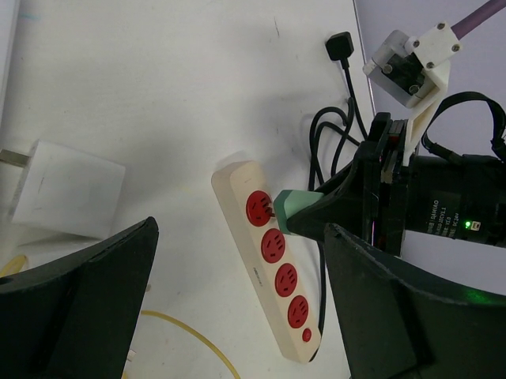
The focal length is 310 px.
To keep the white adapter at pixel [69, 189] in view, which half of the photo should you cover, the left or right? right
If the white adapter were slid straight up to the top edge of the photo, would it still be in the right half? no
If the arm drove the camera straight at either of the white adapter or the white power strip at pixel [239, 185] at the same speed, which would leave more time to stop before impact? the white power strip
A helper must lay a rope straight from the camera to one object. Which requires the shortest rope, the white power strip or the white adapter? the white adapter
